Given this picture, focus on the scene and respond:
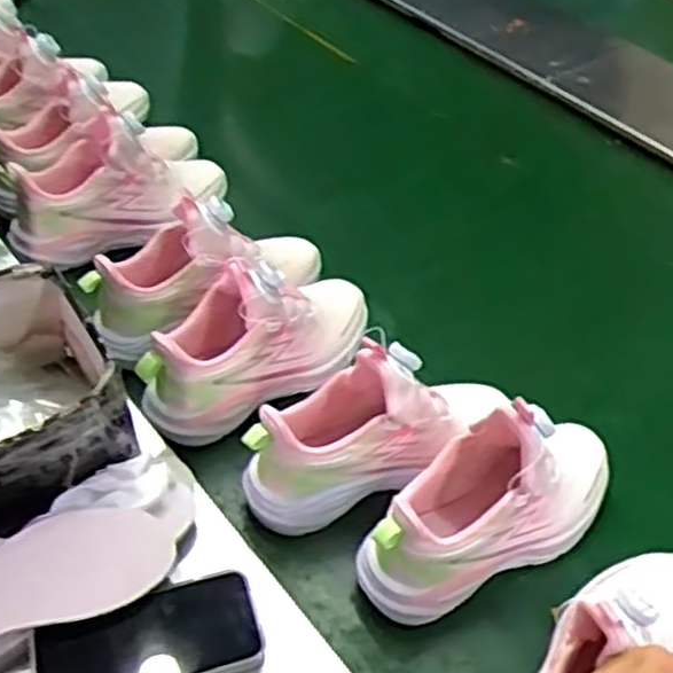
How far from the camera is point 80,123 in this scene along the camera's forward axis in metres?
0.919

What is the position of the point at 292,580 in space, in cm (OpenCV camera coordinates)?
(-3.4, 19.1, 67.6)

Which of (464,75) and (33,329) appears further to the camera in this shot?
(464,75)

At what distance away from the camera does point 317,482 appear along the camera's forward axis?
67.8 cm

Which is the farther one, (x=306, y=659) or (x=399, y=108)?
(x=399, y=108)

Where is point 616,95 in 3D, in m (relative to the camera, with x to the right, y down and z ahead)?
(0.417, -0.359, 1.261)

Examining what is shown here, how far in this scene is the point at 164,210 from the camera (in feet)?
3.104

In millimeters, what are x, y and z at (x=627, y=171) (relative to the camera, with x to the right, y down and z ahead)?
(401, -227, 1162)

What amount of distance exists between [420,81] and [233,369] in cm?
79.7

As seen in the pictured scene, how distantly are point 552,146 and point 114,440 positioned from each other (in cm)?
77.0

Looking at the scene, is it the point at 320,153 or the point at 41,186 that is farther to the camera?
the point at 320,153

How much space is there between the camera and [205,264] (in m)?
0.799

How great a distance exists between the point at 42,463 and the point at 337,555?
244mm

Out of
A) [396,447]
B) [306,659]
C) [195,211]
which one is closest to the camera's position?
[306,659]

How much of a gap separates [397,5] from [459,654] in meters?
1.198

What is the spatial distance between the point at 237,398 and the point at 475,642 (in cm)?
28.3

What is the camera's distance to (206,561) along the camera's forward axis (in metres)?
0.651

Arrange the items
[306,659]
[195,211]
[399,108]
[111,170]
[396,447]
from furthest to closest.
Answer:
1. [399,108]
2. [111,170]
3. [195,211]
4. [396,447]
5. [306,659]

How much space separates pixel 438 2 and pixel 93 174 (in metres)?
0.830

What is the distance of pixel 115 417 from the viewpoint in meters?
0.647

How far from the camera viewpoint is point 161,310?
80.6cm

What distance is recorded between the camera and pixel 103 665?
0.585m

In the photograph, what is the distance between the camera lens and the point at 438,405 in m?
0.718
